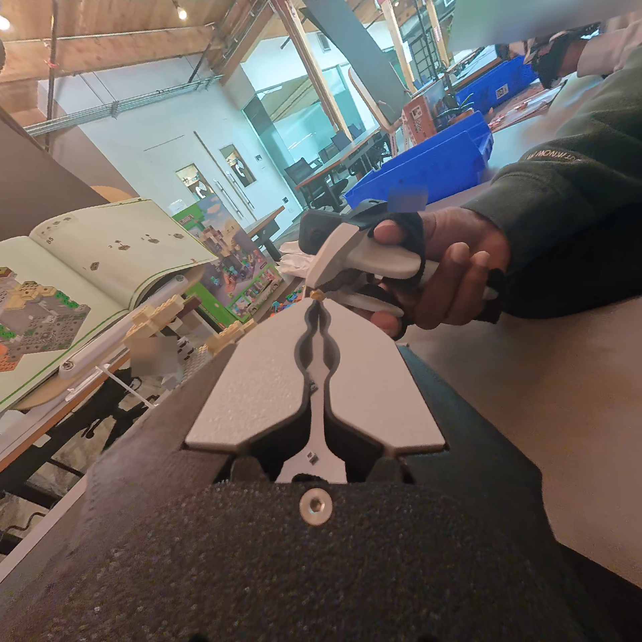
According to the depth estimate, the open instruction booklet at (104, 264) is 16 inches from the camera.
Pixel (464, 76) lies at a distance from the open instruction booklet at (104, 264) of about 104 inches.
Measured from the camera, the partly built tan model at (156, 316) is 12 inches away.
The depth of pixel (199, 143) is 194 inches.
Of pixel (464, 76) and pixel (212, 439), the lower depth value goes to pixel (212, 439).
